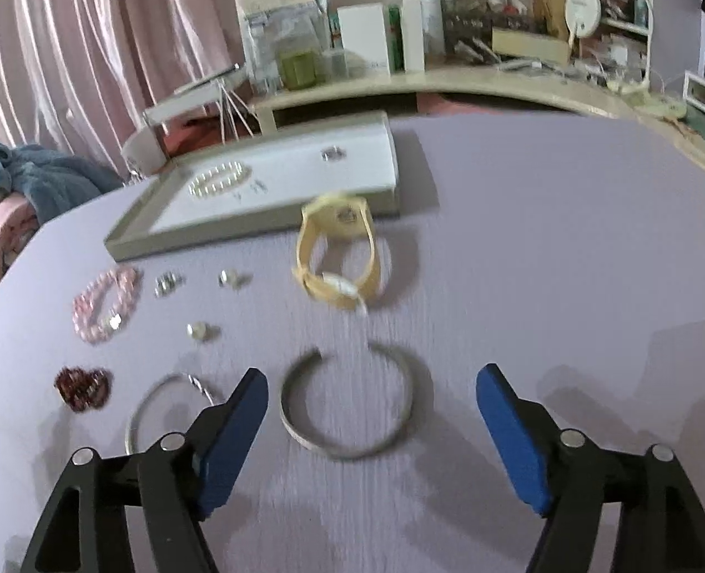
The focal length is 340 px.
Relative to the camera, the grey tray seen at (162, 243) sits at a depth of 10.9 inches.
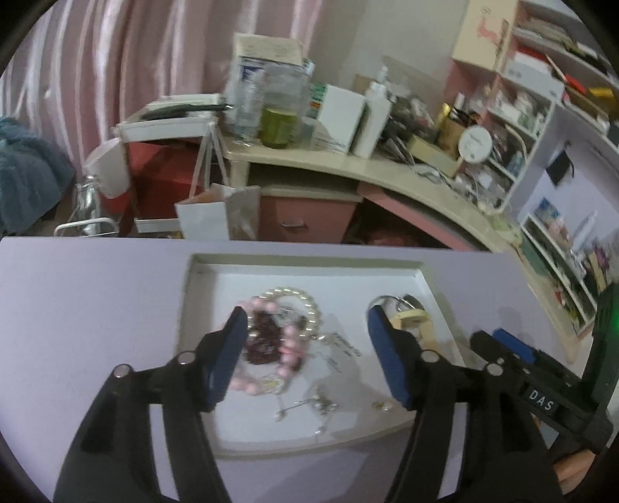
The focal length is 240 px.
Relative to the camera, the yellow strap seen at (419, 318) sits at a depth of 8.8 inches.
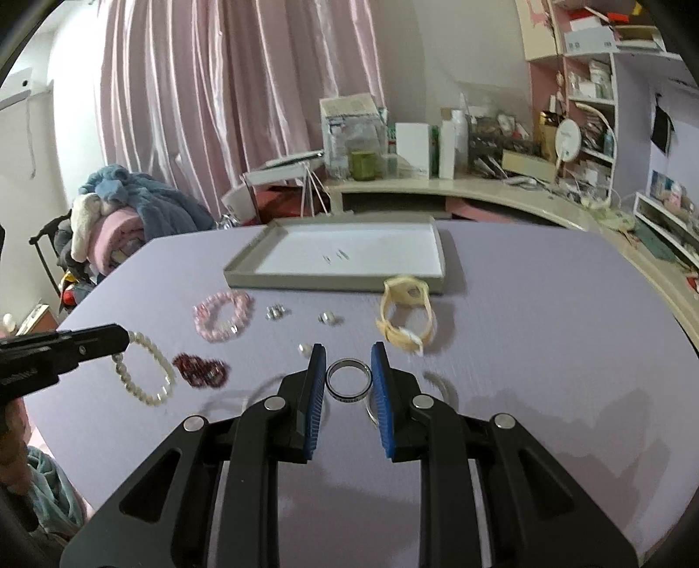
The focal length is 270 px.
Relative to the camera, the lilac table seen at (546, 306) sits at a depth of 10.4 inches.
